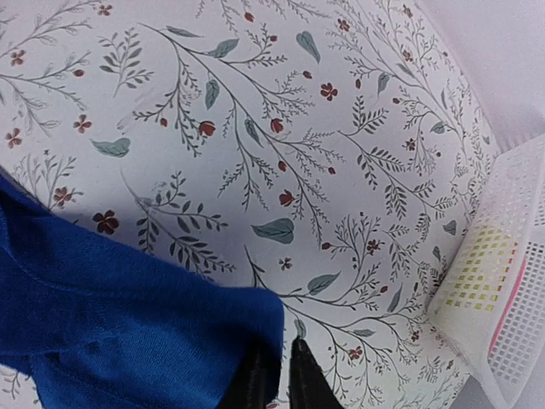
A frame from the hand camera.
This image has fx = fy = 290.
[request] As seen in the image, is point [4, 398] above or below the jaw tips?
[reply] below
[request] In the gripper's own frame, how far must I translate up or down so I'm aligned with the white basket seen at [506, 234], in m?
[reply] 0.045 down
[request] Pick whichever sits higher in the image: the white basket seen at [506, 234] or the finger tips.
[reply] the white basket seen at [506, 234]
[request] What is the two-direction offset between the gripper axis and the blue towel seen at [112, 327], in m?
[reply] 0.102 left / 0.048 down
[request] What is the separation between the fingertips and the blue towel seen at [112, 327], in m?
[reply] 0.120
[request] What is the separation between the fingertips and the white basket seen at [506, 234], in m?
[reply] 0.285
